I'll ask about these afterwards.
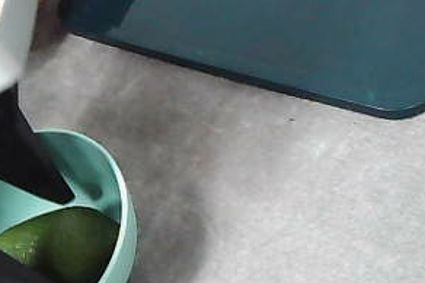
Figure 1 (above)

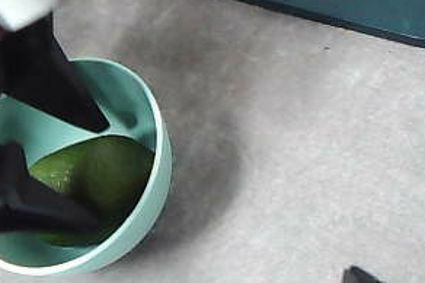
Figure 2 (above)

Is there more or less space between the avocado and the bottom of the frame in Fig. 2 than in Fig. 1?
more

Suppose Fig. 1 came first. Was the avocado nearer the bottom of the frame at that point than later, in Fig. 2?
yes

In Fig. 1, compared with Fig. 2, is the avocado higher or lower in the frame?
lower

